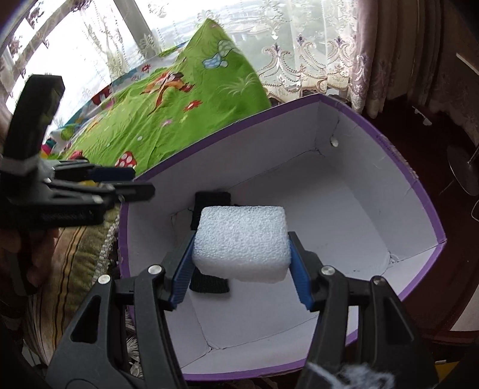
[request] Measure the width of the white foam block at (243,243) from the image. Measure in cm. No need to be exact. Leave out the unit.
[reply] 6
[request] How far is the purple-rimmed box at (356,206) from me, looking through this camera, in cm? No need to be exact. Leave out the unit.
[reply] 24
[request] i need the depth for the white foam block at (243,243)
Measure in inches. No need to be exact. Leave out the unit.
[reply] 4
